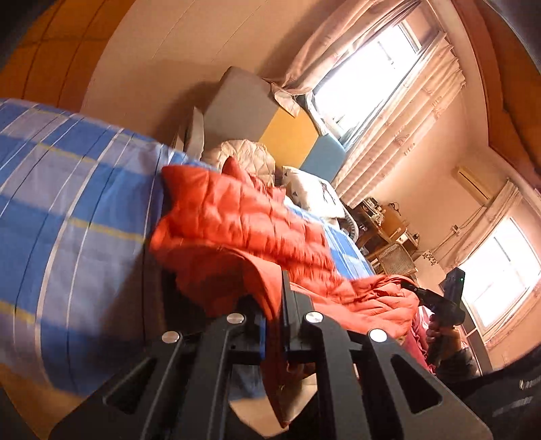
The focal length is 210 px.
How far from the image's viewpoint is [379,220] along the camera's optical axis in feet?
6.854

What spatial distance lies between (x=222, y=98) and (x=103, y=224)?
3.252 ft

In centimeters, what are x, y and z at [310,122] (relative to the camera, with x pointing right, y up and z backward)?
(26.9, 69.0, -124.4)

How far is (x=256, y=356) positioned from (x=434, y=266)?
3.171 meters

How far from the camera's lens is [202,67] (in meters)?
0.992

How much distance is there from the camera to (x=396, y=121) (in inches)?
54.77

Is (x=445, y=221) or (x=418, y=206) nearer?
(x=445, y=221)

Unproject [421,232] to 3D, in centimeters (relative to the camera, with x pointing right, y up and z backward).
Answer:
(227.4, -7.8, -253.9)

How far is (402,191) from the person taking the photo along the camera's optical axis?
233.5 cm

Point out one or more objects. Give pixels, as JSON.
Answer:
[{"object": "orange puffer jacket", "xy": [243, 230]}]

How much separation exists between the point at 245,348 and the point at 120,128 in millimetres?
578

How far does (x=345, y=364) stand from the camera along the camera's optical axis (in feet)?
0.171

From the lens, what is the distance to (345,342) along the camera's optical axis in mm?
63

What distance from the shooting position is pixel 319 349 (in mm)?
64

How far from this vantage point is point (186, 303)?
24.0 centimetres

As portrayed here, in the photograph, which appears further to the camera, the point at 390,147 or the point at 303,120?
the point at 390,147

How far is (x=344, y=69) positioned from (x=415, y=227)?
8.113 ft

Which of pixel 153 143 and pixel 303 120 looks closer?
pixel 153 143
